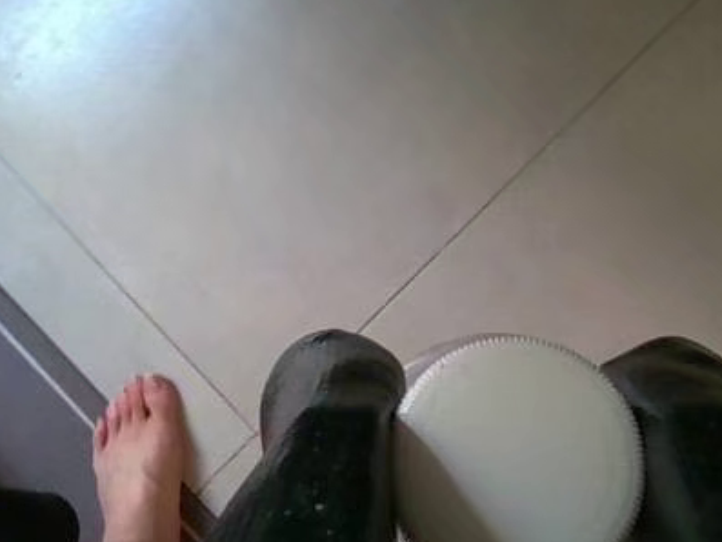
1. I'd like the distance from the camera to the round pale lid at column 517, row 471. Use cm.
7.3
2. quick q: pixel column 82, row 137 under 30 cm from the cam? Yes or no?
No.
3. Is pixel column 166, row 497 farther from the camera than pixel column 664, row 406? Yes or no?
Yes.
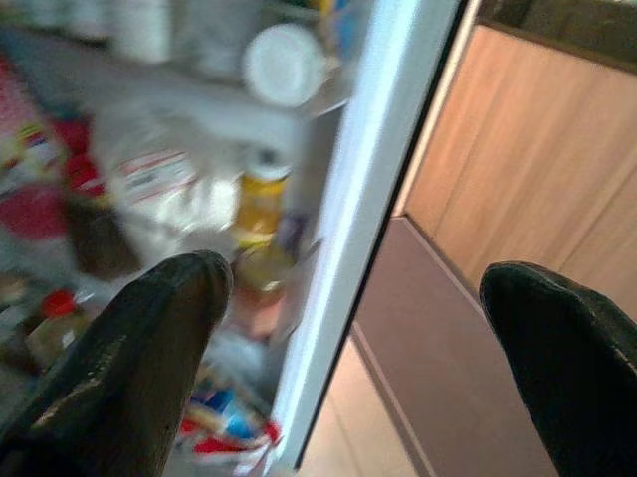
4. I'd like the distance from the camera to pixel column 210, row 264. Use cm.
9.2
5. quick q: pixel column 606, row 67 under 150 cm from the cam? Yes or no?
Yes.
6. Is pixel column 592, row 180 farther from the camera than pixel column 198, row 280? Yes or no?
Yes.
